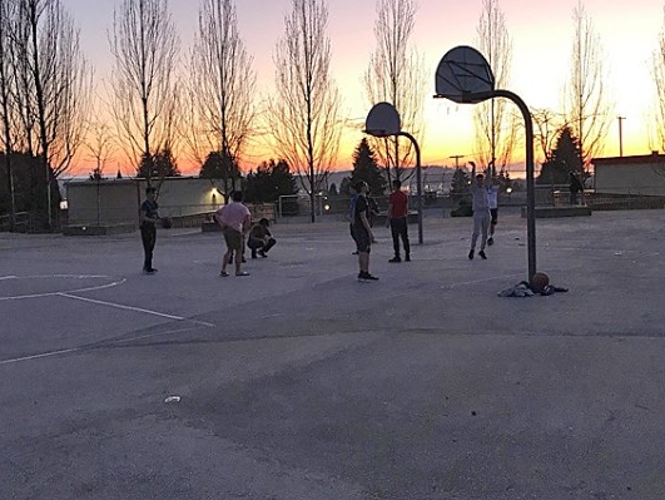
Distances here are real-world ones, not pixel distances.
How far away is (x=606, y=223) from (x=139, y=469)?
2570 cm

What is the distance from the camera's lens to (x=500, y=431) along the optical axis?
5362mm

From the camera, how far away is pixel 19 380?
24.9 ft

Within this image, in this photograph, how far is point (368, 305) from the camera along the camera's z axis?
10965 mm

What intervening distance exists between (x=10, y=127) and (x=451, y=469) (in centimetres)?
4025

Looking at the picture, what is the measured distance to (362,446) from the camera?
5204 millimetres

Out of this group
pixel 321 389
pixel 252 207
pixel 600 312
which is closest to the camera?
pixel 321 389

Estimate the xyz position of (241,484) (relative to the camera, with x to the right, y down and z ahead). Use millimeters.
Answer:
(-527, 1361, 4658)

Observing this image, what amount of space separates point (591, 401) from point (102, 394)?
403 cm

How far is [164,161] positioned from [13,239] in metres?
13.7

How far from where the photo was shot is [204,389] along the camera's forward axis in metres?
6.86

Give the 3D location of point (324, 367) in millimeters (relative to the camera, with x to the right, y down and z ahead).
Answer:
(-65, 1095, 7393)

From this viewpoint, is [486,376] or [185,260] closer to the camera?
[486,376]

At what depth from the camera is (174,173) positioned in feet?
181

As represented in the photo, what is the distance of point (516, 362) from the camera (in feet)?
23.7

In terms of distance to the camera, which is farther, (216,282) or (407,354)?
(216,282)

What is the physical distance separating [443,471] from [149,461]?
1.86 metres

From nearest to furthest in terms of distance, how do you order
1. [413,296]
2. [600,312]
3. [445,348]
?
[445,348] < [600,312] < [413,296]

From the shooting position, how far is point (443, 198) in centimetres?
4875

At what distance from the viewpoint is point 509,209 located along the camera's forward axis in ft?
135

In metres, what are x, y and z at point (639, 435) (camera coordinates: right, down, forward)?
(2.03, 1.23, 5.15)

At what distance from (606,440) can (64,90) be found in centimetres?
3950

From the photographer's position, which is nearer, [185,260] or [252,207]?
[185,260]
